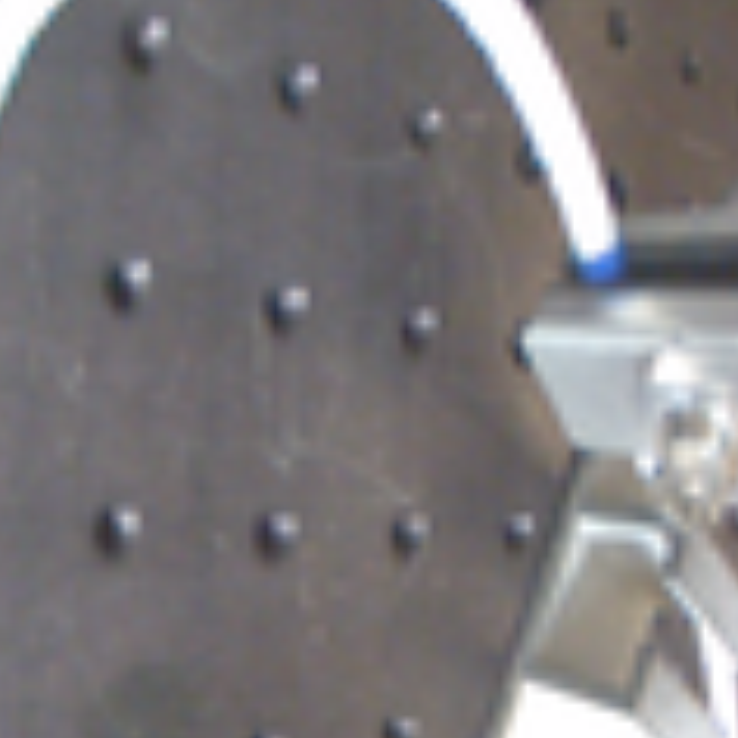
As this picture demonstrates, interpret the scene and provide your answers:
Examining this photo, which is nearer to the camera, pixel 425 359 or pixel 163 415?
pixel 163 415

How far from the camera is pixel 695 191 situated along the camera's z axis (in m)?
0.21

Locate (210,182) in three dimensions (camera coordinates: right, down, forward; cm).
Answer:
(-2.3, -2.0, 14.1)

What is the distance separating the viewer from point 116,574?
0.13 metres

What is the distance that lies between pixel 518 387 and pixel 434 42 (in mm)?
48

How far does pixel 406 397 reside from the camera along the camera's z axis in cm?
16.2

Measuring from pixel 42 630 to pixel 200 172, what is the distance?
53mm

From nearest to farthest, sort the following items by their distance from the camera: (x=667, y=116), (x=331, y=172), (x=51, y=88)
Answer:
(x=51, y=88) < (x=331, y=172) < (x=667, y=116)

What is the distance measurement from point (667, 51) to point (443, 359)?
8.3cm

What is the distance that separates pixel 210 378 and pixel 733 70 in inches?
5.78

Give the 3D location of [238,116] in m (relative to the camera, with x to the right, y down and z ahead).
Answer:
(-0.019, -0.028, 0.144)

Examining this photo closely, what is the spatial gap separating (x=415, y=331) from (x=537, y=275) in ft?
0.10

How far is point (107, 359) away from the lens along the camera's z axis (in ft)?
0.43

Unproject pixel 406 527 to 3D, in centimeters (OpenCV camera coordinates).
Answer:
(0.6, 2.0, 16.2)

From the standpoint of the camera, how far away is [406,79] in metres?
0.16

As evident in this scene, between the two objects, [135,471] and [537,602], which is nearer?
[135,471]

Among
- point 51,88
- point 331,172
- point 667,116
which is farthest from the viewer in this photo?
point 667,116

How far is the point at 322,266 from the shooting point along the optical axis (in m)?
0.15

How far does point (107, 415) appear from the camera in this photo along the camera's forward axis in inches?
5.18

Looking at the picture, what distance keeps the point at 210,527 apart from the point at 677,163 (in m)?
0.12

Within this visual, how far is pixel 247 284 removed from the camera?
0.14 metres

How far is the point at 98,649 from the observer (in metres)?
0.13
